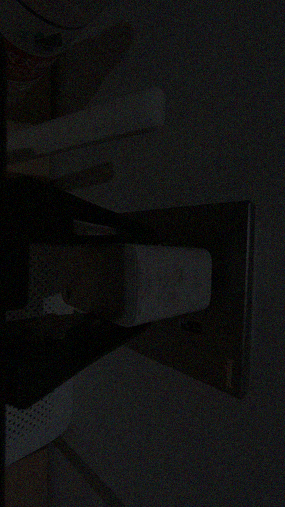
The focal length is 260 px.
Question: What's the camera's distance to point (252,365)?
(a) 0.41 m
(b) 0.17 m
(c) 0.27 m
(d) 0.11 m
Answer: d

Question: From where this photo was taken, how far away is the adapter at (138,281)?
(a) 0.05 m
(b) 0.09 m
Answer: b

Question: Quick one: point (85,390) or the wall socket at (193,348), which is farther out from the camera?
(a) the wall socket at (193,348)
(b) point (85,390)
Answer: b

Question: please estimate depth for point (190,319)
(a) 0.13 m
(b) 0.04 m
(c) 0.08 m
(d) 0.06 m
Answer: a

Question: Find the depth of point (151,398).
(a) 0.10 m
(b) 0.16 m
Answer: b

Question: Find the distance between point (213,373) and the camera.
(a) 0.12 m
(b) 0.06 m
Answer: a

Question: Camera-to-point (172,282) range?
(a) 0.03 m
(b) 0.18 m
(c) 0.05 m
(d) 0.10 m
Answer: d

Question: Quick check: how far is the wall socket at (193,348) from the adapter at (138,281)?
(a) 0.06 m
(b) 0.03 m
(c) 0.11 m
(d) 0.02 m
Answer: a

